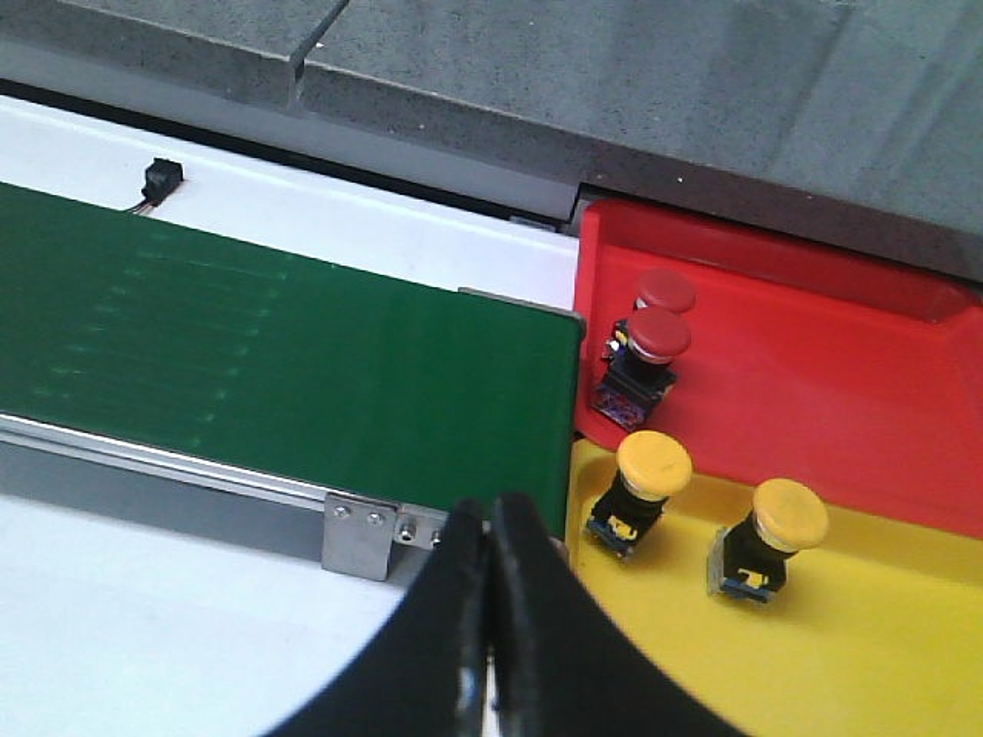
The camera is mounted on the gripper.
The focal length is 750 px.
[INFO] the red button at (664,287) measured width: 3.6cm
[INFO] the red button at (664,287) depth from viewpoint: 46.6cm
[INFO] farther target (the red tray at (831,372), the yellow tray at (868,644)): The red tray
